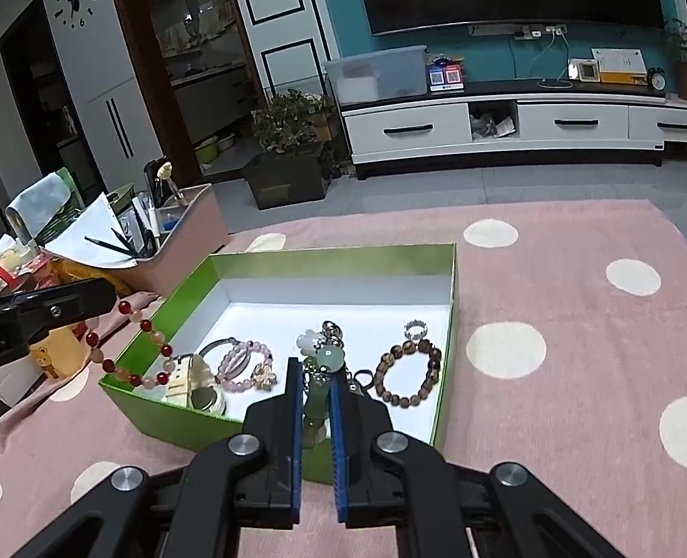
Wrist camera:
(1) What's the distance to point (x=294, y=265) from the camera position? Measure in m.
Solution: 0.402
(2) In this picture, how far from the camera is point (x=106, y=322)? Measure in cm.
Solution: 46.2
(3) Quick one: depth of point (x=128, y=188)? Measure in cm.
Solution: 62.3
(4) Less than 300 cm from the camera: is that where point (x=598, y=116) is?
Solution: yes
